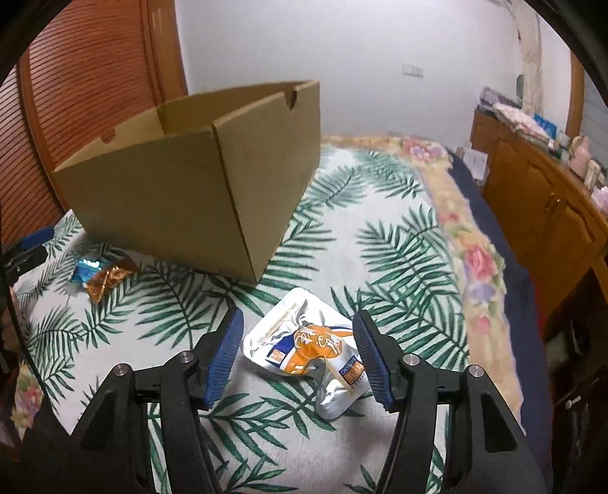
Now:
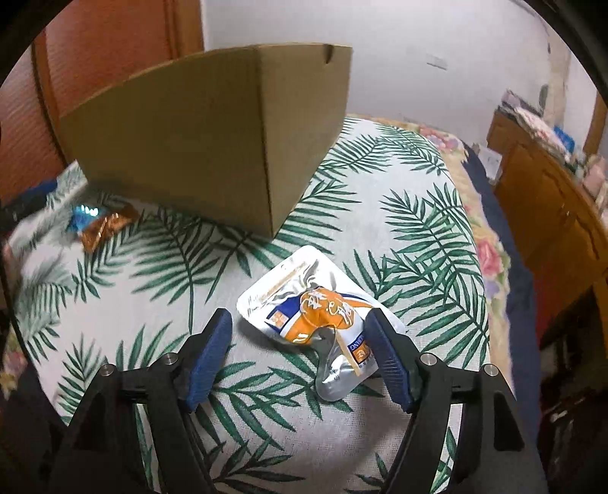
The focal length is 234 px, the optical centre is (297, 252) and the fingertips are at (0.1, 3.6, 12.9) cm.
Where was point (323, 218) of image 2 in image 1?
[302, 260]
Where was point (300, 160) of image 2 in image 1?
[275, 206]
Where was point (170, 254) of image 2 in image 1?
[169, 302]
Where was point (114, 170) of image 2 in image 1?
[108, 223]
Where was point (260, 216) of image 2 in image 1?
[241, 264]
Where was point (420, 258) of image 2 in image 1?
[394, 287]
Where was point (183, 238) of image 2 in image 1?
[179, 288]
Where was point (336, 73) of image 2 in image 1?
[304, 115]
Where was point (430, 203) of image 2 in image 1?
[405, 229]
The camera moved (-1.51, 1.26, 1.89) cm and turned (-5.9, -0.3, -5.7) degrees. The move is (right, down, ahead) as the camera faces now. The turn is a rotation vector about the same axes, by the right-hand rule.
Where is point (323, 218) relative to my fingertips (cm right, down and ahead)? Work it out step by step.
Match in image 1: (302, 260)
Lens distortion: too large to triangulate
Depth ≈ 17.8 cm
Right of the camera = (x - centre x) × depth / focal length = (323 - 297) × 17.8 / 234 = 2.0 cm
Down from the camera = (y - centre y) × depth / focal length = (218 - 252) × 17.8 / 234 = -2.6 cm
From the fingertips = (right, down, depth) - fingertips = (2.0, -2.6, 17.8) - (0.1, 3.6, 12.9) = (1.9, -6.2, 4.9) cm
Between the fingers? no
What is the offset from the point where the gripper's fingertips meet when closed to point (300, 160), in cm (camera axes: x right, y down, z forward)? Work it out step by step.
Match in image 1: (275, 206)
Lens distortion: too large to triangulate
Depth ≈ 16.4 cm
Right of the camera ≈ 0.2 cm
Down from the camera ≈ -6.8 cm
From the fingertips = (right, down, depth) - fingertips = (0.2, -6.8, 16.4) - (0.1, 3.6, 12.9) = (0.1, -10.4, 3.5) cm
Between the fingers? no
